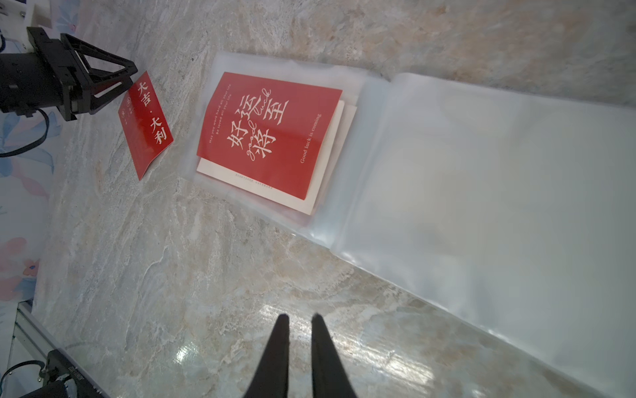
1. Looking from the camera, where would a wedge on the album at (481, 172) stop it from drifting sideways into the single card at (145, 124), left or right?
Left.
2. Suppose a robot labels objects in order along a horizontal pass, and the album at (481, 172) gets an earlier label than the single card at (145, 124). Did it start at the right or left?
Right.
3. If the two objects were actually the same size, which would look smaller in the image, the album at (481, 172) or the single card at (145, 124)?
The single card.
